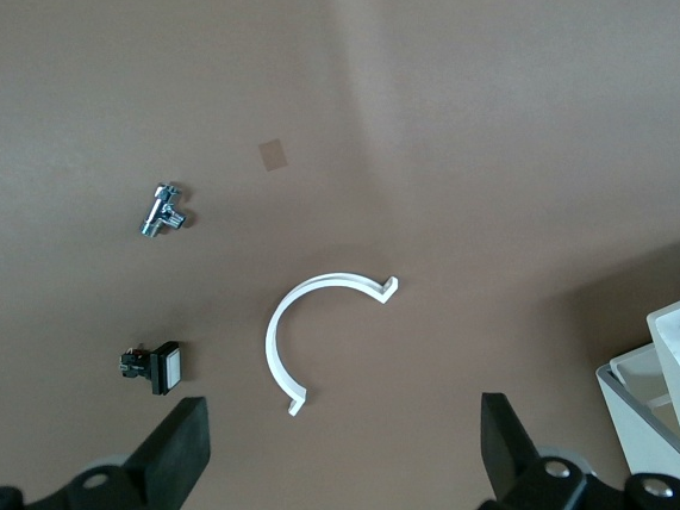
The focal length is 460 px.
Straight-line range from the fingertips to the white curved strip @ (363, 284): 35.2cm.
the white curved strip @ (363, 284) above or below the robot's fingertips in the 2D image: Above.
